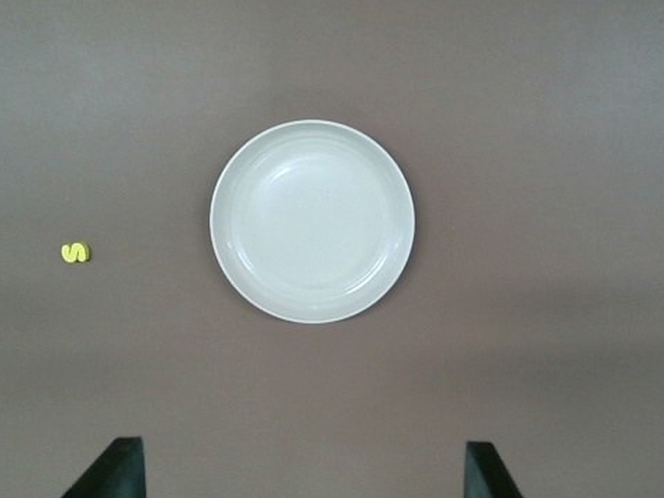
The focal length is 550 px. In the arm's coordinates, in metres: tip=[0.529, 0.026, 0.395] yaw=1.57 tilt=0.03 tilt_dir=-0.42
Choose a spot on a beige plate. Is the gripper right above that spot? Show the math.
Beige plate: at (311, 221)
Going straight down, the gripper lands at: (335, 259)
Gap right in the picture ~ -0.024 m
Gap up in the picture ~ 0.038 m
Picture right, in the arm's axes = (cos(yaw), sin(yaw)) = (cos(1.57), sin(1.57)) = (0.001, 1.000)
Picture up, in the arm's axes = (-sin(yaw), cos(yaw)) = (-1.000, 0.001)
Move = gap right * picture right + gap up * picture up = -0.024 * (0.001, 1.000) + 0.038 * (-1.000, 0.001) = (-0.038, -0.024) m
Target = tip + move = (0.529, 0.026) + (-0.038, -0.024) = (0.491, 0.002) m
Distance to move = sqrt((-0.038)**2 + (-0.024)**2) = 0.045 m
Lined up (within 0.02 m)? 0.045 >= 0.02, so no
